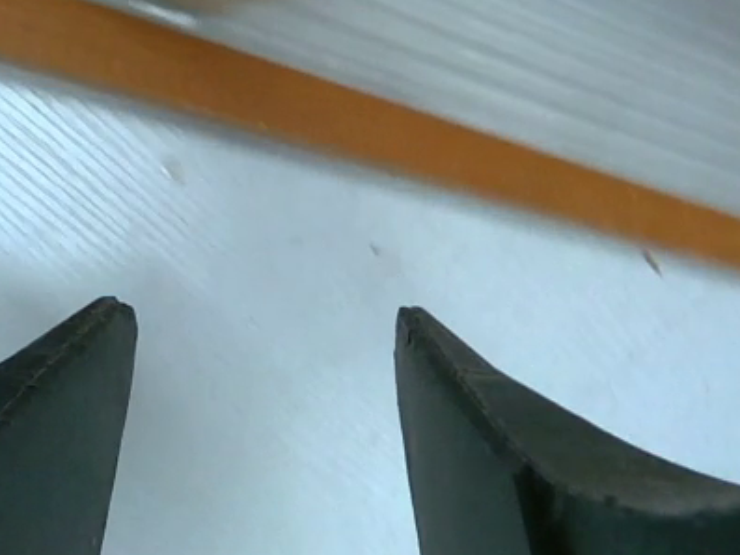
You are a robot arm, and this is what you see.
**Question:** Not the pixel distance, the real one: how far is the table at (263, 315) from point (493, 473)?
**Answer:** about 17.2 cm

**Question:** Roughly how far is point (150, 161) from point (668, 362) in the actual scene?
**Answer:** about 22.1 cm

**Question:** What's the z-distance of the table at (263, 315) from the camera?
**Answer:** about 24.6 cm

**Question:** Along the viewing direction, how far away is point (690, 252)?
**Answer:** about 30.0 cm

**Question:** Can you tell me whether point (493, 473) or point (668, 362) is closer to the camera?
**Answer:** point (493, 473)

